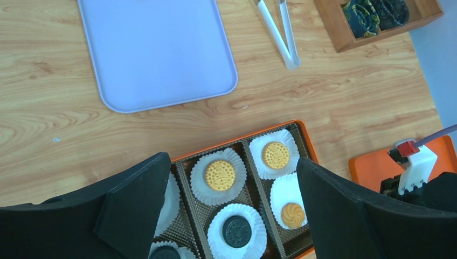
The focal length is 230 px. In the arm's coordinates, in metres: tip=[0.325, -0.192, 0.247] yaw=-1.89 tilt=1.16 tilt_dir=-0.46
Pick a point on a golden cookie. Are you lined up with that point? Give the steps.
Golden cookie: at (219, 172)
Going straight down, the gripper lands at: (189, 178)
Error right in the picture: about 0.048 m
Error up in the picture: about 0.012 m
Picture right, in the arm's axes = (cos(yaw), sin(yaw)) = (cos(-1.89), sin(-1.89)) = (-0.314, -0.949)
Picture up, in the arm's axes = (-sin(yaw), cos(yaw)) = (0.949, -0.314)
Move = error right * picture right + error up * picture up = 0.048 * (-0.314, -0.949) + 0.012 * (0.949, -0.314) = (-0.004, -0.049) m
New position = tip + move = (0.325, -0.192) + (-0.004, -0.049) = (0.321, -0.241) m
Distance to move = sqrt((-0.004)^2 + (-0.049)^2) = 0.049 m
Lined up (within 0.02 m)? 0.049 >= 0.02, so no
